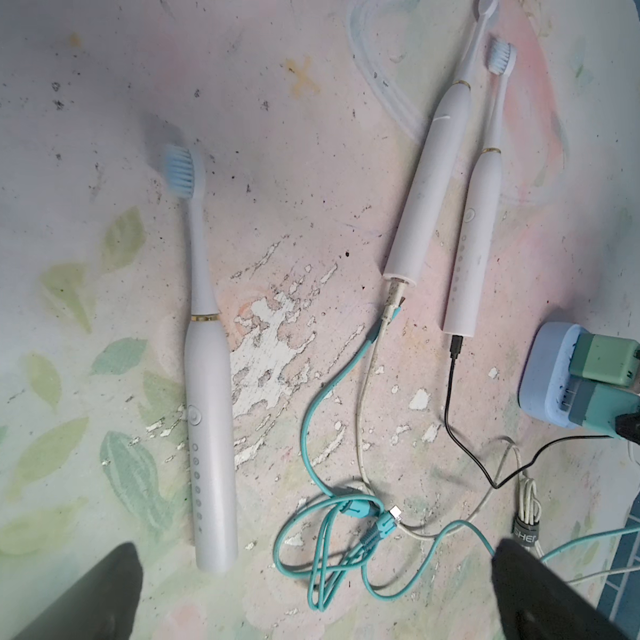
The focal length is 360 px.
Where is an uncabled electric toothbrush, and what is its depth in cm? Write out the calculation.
Pixel: (208, 367)
Edge pixels: (187, 149), (222, 572)
Size in pixels = sqrt((222 - 187)^2 + (572 - 149)^2) = 424 px
Physical size: about 21.0 cm
Depth = focal length * physical size / size in pixels = 360 * 21.0 / 424 = 17.8 cm
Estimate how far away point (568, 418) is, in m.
0.353
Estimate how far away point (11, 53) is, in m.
0.145
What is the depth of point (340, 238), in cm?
23.7
